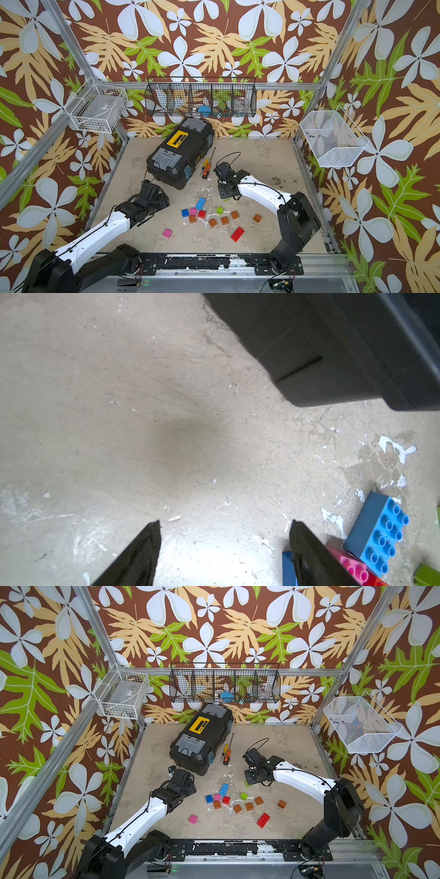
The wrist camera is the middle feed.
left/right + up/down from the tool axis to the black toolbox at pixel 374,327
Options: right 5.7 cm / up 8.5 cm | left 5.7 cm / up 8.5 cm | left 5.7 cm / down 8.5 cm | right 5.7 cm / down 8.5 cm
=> right 5.7 cm / up 8.5 cm
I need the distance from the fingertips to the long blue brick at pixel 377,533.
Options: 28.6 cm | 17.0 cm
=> 17.0 cm
